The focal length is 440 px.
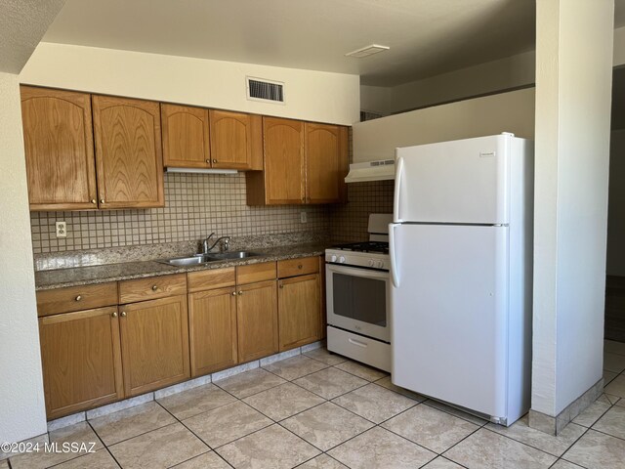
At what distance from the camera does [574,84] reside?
240cm

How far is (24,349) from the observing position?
2.33m

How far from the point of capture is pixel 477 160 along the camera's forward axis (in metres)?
2.40

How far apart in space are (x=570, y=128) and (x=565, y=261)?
0.72 metres

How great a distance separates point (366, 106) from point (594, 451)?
3.50 metres

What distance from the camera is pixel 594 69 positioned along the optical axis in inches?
101

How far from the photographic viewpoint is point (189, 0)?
2.36m

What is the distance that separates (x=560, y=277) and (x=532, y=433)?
2.85 feet

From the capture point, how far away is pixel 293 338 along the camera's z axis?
3.63 metres

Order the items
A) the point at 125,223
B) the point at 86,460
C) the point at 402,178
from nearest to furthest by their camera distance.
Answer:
the point at 86,460, the point at 402,178, the point at 125,223

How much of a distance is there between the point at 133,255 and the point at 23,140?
1131 millimetres

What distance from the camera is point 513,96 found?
3.01 m

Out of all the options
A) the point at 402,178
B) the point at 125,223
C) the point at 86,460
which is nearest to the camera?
the point at 86,460

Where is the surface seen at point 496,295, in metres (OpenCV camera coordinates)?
(1.00, 0.33, 2.38)

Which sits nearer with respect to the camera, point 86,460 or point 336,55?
point 86,460

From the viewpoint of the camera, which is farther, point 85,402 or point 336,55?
point 336,55

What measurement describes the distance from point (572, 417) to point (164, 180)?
10.5 ft

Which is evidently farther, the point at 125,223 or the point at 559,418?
the point at 125,223

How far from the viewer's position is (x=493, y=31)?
9.91 feet

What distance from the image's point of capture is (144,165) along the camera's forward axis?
3.07m

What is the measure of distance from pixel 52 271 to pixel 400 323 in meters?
2.34

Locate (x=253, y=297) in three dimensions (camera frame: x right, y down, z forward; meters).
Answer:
(-0.45, 0.48, 3.35)

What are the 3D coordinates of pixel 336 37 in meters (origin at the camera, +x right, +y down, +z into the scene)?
(0.17, -1.36, 3.04)
